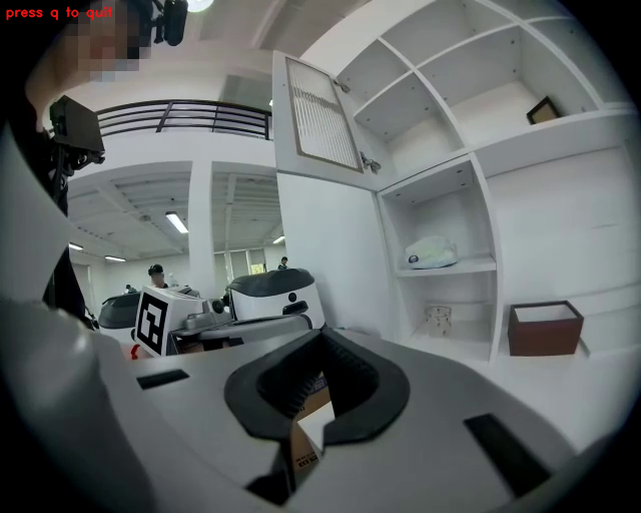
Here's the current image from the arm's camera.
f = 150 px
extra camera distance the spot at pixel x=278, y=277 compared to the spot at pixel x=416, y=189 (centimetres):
44.4
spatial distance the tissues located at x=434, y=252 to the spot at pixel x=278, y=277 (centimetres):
74.0
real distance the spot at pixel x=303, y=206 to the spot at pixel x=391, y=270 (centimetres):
102.4
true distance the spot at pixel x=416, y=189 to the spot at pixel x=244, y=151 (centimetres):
192.4
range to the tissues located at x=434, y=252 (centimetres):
33.6
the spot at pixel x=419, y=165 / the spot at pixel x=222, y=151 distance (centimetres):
191.4
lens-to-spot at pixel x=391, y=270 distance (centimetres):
42.6
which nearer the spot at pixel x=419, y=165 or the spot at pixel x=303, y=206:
spot at pixel x=419, y=165
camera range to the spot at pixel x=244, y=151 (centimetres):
147.7
